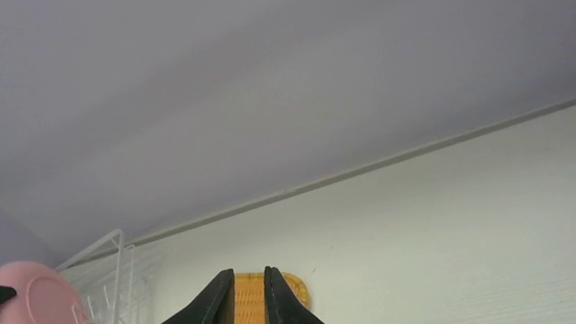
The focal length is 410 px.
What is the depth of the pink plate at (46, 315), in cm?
65.8
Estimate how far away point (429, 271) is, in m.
0.479
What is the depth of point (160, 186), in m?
0.816
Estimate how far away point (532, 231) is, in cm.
44.8
